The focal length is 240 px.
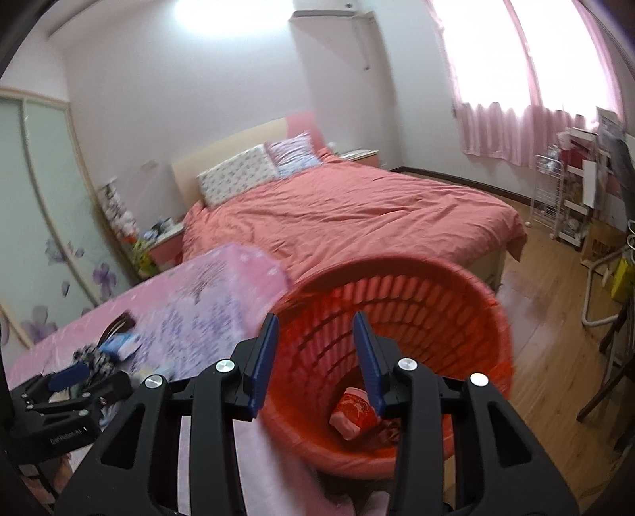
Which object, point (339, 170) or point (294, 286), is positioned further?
point (339, 170)

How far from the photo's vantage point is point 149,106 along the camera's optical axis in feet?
5.199

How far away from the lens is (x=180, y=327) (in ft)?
1.019

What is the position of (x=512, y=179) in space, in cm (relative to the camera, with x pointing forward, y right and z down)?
(166.7, 183.6, -74.2)

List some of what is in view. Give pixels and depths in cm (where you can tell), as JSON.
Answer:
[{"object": "salmon cover", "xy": [349, 210], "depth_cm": 117.0}, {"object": "red paper cup", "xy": [353, 409]}, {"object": "red plastic basket", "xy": [417, 301], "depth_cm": 34.0}]

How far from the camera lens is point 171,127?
70.26 inches

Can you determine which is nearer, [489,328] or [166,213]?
[489,328]

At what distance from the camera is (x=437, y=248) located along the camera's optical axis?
0.716 meters

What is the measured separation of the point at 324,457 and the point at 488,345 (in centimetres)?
19.1

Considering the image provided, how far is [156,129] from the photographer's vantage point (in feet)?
5.659

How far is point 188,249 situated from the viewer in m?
1.389

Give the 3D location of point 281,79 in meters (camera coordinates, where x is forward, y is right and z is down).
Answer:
(2.020, -0.359, -1.845)

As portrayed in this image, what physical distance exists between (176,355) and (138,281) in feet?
8.339

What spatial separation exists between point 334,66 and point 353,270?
2.829m

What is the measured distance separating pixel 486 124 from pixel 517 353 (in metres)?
1.989

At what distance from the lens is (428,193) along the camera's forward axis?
108.0 cm

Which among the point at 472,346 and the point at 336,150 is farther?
the point at 336,150

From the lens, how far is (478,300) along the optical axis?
227mm
